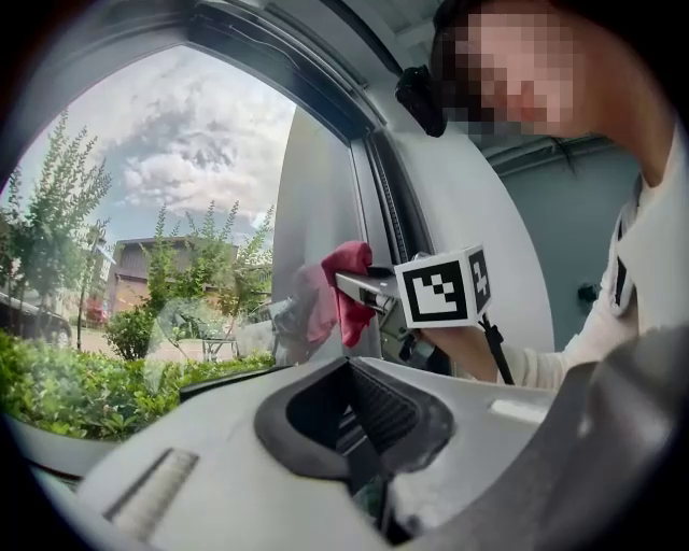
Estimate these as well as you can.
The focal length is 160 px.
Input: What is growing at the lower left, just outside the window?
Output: Green leafy bushes
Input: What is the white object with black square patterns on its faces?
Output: It is a marker cube with printed black and white tracking patterns.
Input: Is the spot at pixel [393, 412] further back in the scene than the spot at pixel [482, 184]?
Output: no
Input: Less than 31 inches from the camera: is that where the spot at pixel [418, 245] is?
Output: yes
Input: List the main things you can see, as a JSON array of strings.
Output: ["window", "pink cloth", "gripper", "cube with black and white markers", "person", "green bushes", "trees", "building", "cloudy sky"]
Input: the depth at the cloth at [350, 257]? Measure in inches.
Output: 9.1 inches
